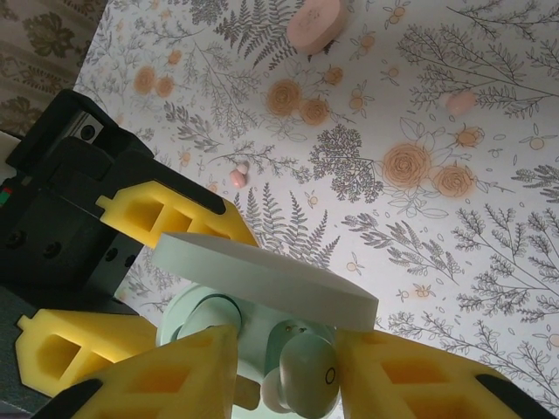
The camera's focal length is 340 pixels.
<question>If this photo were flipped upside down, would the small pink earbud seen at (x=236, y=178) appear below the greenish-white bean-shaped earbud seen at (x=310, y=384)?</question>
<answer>Yes.</answer>
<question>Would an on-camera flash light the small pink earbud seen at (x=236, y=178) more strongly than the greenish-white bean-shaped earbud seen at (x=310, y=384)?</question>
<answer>No.</answer>
